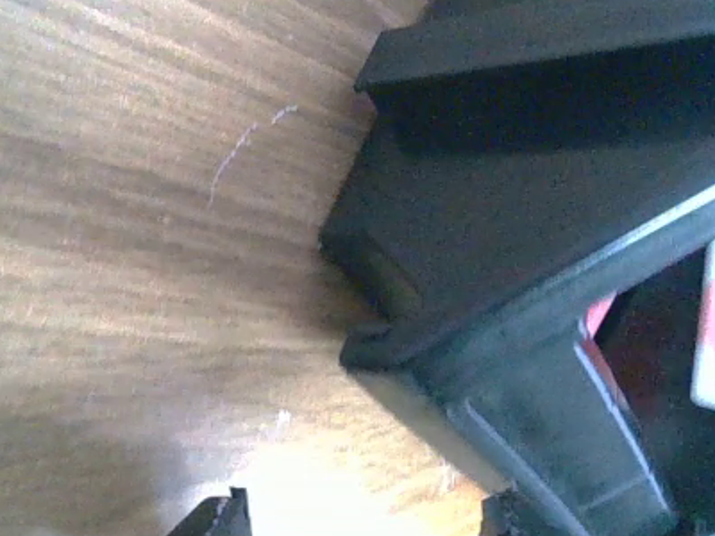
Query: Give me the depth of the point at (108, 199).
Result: 0.087 meters
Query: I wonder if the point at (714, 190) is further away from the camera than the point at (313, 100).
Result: nope
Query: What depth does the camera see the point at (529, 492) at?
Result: 0.115 meters
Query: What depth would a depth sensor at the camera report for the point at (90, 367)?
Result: 0.085 meters
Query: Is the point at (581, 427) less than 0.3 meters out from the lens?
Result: yep
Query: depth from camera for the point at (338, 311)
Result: 0.124 meters
